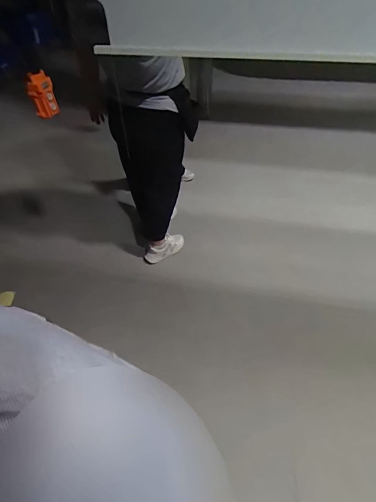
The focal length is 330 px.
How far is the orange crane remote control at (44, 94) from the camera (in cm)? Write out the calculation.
Edges: (35, 72), (48, 118)
True size across the view: about 13.8 cm
Size in pixels = sqrt((48 - 35)^2 + (118 - 72)^2) = 48 px
Depth = focal length * true size / size in pixels = 330 * 13.8 / 48 = 94.9 cm
